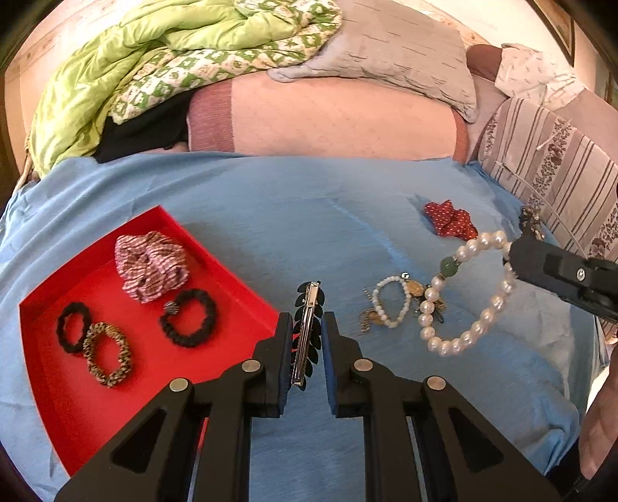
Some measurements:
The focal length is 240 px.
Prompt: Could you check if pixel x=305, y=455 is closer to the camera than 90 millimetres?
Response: nope

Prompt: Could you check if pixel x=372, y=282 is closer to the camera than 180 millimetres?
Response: nope

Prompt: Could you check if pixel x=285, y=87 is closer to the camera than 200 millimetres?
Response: nope

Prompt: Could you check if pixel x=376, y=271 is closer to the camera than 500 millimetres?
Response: yep

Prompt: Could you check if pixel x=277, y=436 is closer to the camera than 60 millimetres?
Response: nope

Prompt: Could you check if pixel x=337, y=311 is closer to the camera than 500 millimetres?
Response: yep

